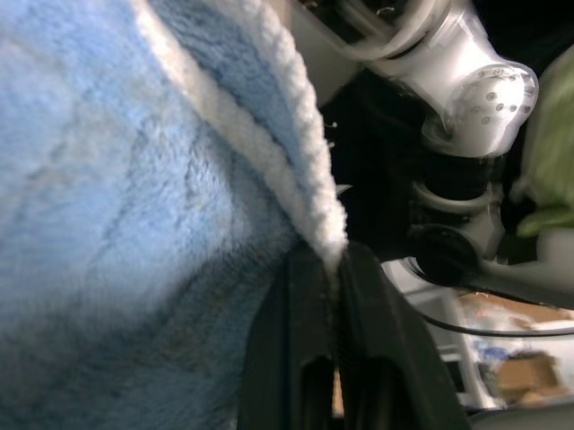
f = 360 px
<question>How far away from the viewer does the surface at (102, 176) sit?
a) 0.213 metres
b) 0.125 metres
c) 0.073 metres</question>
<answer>c)</answer>
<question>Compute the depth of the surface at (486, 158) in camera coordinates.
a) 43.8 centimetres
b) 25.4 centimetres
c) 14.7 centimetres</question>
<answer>b)</answer>
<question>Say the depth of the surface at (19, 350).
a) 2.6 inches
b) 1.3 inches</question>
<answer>a)</answer>
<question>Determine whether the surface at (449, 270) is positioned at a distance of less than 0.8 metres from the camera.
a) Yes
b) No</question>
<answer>a)</answer>
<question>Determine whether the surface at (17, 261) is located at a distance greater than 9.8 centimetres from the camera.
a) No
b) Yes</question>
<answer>a)</answer>
